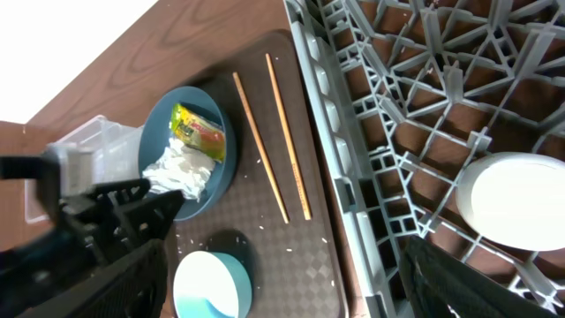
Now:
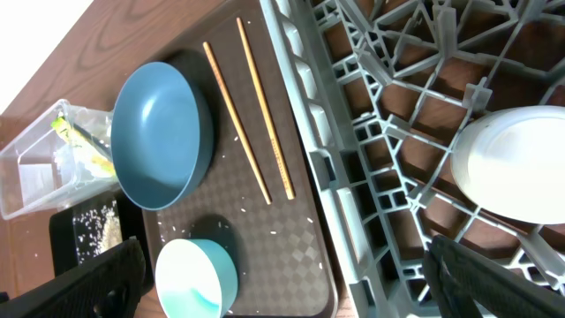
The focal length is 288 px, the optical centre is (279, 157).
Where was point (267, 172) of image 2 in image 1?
[287, 194]
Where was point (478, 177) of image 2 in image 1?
[480, 209]
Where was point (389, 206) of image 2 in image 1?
[400, 230]
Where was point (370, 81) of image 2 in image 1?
[386, 119]
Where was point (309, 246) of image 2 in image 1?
[323, 265]
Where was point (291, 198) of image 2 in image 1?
[308, 218]
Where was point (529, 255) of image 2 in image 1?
[523, 279]
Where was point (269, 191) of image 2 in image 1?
[287, 211]
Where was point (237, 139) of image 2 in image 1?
[260, 161]
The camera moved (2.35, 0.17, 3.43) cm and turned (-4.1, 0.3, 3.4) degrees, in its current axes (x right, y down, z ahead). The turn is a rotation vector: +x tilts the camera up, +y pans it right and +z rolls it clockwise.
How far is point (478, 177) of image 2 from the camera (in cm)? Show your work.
Match in image 1: (480, 209)
Lens distortion: small
Corrected for the turn = (480, 209) rotated by (4.1, -0.3, -3.4) degrees = (478, 176)
Shift in y = 176 − 177 = -1 px, too small to triangulate
Depth by eye ≈ 15.0 cm
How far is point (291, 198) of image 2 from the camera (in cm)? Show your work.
Match in image 1: (308, 218)
Lens distortion: small
Corrected for the turn = (308, 218) rotated by (4.1, -0.3, -3.4) degrees = (309, 195)
Shift in x = 309 − 291 = 18 px
Pixels from centre = 309 − 279 = 30 px
Depth = (focal length × move right − pixels from centre × move ahead) / shift = (288 × 2.35 − 30 × 3.43) / 18 = (676.8 − 102.9) / 18 = 573.9 / 18 = 31.9 cm
